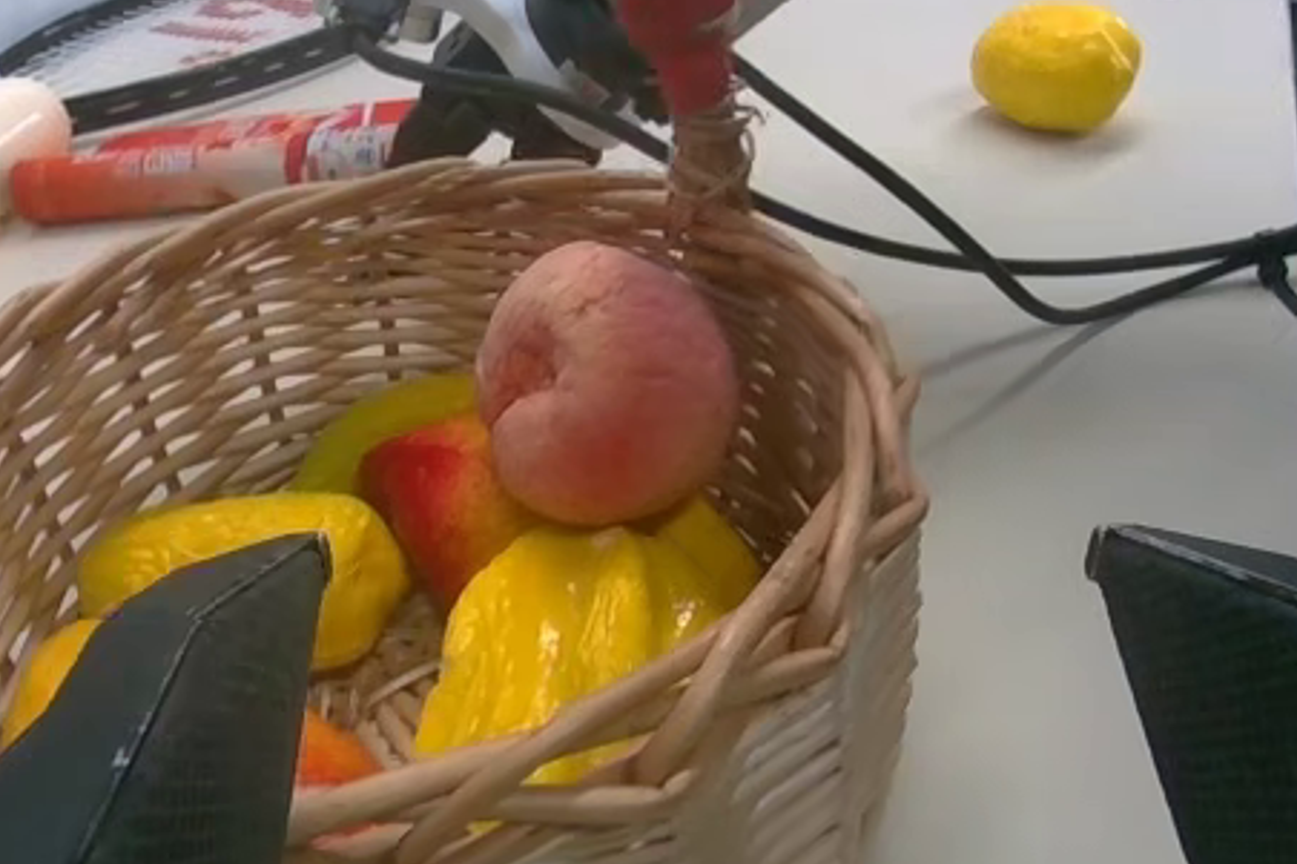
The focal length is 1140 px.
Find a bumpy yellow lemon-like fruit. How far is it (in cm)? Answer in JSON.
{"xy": [1057, 64], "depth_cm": 43.2}
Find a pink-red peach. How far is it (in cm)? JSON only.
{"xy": [604, 374], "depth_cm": 21.2}
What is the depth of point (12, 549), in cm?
22.3
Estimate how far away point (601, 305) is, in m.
0.214
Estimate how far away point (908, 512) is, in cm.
15.7
